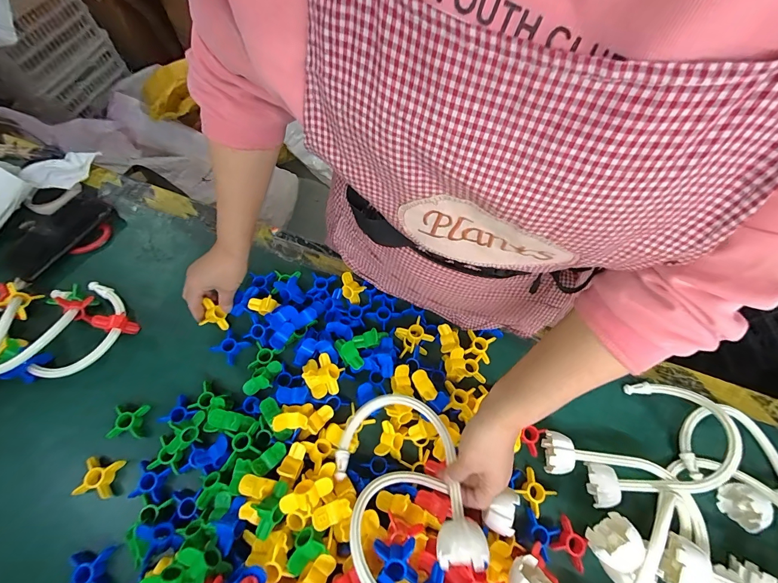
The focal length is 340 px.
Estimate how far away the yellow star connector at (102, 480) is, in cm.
42.3
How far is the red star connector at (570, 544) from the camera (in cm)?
41.3
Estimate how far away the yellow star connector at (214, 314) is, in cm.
50.1
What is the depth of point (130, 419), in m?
0.436
